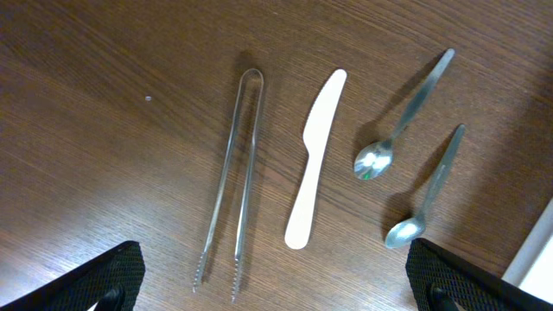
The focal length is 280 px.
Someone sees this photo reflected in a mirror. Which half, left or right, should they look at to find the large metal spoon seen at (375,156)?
left
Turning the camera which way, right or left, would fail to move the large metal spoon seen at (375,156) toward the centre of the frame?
left
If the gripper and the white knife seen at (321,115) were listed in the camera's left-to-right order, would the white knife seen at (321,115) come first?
no
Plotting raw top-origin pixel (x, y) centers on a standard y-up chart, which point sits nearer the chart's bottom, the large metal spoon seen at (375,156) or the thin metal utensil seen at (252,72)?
the thin metal utensil
